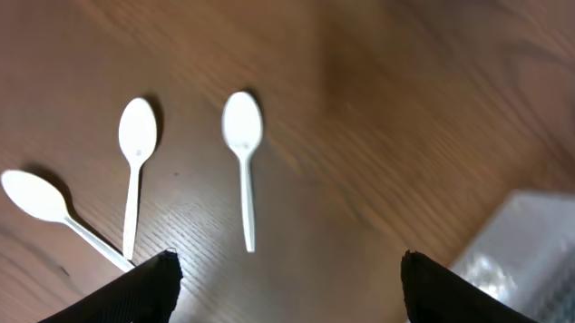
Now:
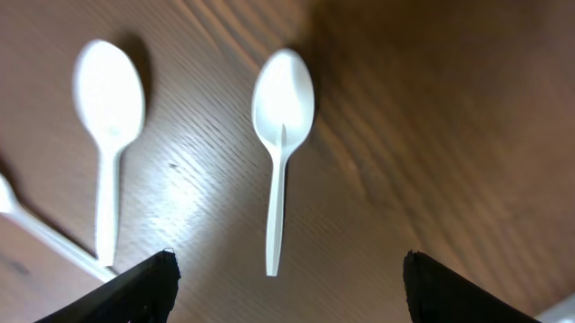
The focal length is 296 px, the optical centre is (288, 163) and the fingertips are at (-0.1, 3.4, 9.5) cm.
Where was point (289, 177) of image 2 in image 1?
[253, 171]
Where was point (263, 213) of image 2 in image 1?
[238, 201]
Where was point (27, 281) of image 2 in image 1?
[68, 282]
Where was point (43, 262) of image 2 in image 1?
[81, 263]
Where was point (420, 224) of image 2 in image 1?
[348, 196]
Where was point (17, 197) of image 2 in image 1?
[69, 209]
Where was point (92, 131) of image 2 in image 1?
[125, 154]
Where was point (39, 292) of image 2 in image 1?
[76, 292]
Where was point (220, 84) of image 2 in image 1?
[204, 119]
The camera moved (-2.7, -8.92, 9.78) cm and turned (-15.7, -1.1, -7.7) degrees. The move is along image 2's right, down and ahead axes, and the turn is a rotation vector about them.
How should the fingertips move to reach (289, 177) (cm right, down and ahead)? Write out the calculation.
Same point in image 1: (253, 171)
Lens distortion: small
With the camera's turn undone = (253, 171) rotated by (15.7, 1.1, 7.7) degrees = (263, 84)
Disparity in y = 84 - 177 = -93 px
Pixels from centre = 84 - 163 = -79 px
Depth = (focal length * move down - pixels from centre * move ahead) / disparity = (296 * (-8.92) - (-79) * 9.78) / (-93) = (-2640.32 - (-772.62)) / (-93) = -1867.7 / (-93) = 20.1 cm
Right of the camera = (x - centre x) * depth / focal length = (289 - 288) * 20.1 / 296 = 0.1 cm
Down from the camera = (y - centre y) * depth / focal length = (177 - 163) * 20.1 / 296 = 1.0 cm
Offset = (right, down, depth) - fingertips = (0.1, 1.0, 20.1) - (-0.1, 3.4, 9.5) = (0.2, -2.4, 10.6) cm
Would the fingertips close on that exact spot? no
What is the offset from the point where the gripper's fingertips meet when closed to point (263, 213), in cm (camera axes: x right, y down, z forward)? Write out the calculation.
Same point in image 1: (238, 201)
Lens distortion: small
With the camera's turn undone = (238, 201) rotated by (15.7, 1.1, 7.7) degrees = (244, 113)
Disparity in y = 113 - 213 = -100 px
Pixels from centre = 113 - 163 = -50 px
Depth = (focal length * move down - pixels from centre * move ahead) / disparity = (296 * (-8.92) - (-50) * 9.78) / (-100) = (-2640.32 - (-489)) / (-100) = -2151.32 / (-100) = 21.5 cm
Right of the camera = (x - centre x) * depth / focal length = (263 - 288) * 21.5 / 296 = -1.8 cm
Down from the camera = (y - centre y) * depth / focal length = (213 - 163) * 21.5 / 296 = 3.6 cm
Offset = (right, down, depth) - fingertips = (-1.8, 3.6, 21.5) - (-0.1, 3.4, 9.5) = (-1.7, 0.2, 12.0) cm
Would the fingertips close on that exact spot? no
